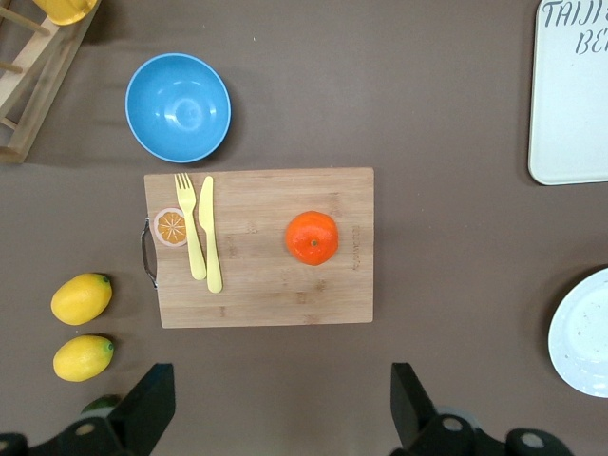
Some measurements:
The yellow knife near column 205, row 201 is the target. How far do I shift sideways and vertically to align?
=> Shift 13.6 cm left and 7.3 cm up.
Robot, how far forward along the gripper's pointing direction is the orange near column 311, row 235 from your fingertips?
=> Approximately 32.6 cm.
tool tip to the wooden cutting board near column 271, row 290, distance please
=> The gap is 40.1 cm.
left shift needed to align gripper with the orange near column 311, row 235?
=> No
Is the orange near column 311, row 235 higher or lower than the gripper's aim point in the wrist camera, and by what distance?
=> 3.0 cm up.
